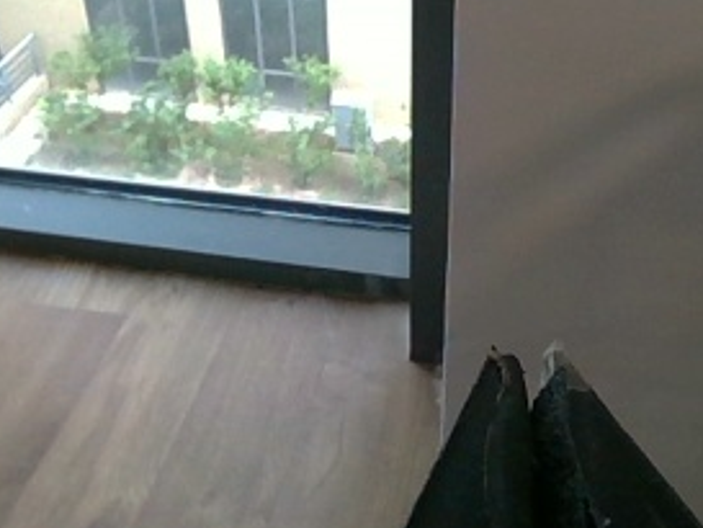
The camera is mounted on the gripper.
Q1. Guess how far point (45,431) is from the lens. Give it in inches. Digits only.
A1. 37.3

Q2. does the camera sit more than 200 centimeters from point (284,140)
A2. no

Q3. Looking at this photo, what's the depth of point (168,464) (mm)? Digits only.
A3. 911

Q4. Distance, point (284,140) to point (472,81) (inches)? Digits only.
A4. 22.7

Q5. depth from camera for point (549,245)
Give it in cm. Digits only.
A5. 55.3

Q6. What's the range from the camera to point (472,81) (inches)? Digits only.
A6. 19.8

